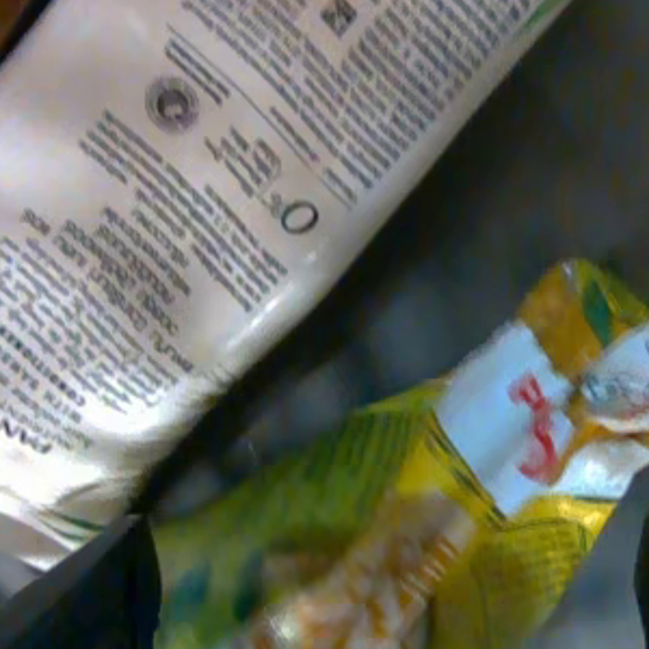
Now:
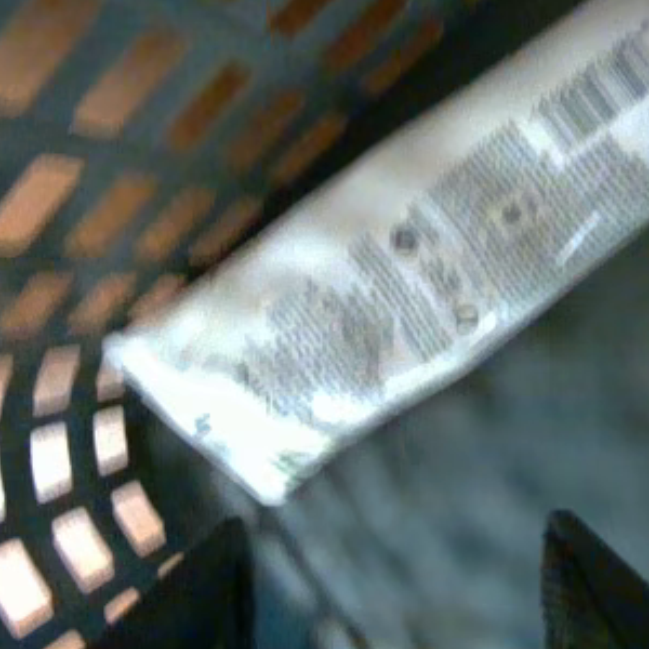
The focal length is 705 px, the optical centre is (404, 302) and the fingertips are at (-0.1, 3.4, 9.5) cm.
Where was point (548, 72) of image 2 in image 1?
out of view
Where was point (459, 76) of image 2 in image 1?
out of view
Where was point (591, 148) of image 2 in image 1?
out of view
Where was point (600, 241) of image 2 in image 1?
[498, 29]
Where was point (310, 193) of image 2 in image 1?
[4, 62]
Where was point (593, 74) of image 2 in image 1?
out of view
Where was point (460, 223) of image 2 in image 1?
[255, 53]
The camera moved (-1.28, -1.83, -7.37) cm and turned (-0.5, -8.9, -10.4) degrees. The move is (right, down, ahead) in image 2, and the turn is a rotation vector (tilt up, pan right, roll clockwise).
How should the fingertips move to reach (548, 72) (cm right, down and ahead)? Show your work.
In image 1: out of view, so can't triangulate
Estimated depth ≈ 15.8 cm
Right of the camera = (x - centre x) × depth / focal length = (548 - 404) × 15.8 / 705 = 3.2 cm
Down from the camera = (y - centre y) × depth / focal length = (72 - 302) × 15.8 / 705 = -5.2 cm
Offset = (right, down, depth) - fingertips = (3.2, -5.2, 15.8) - (-0.1, 3.4, 9.5) = (3.3, -8.6, 6.3) cm
Between the fingers? no
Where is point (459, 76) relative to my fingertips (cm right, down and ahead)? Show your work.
In image 1: out of view, so can't triangulate
Estimated depth ≈ 19.7 cm
Right of the camera = (x - centre x) × depth / focal length = (459 - 404) × 19.7 / 705 = 1.5 cm
Down from the camera = (y - centre y) × depth / focal length = (76 - 302) × 19.7 / 705 = -6.3 cm
Offset = (right, down, depth) - fingertips = (1.5, -6.3, 19.7) - (-0.1, 3.4, 9.5) = (1.6, -9.7, 10.2) cm
Between the fingers? no
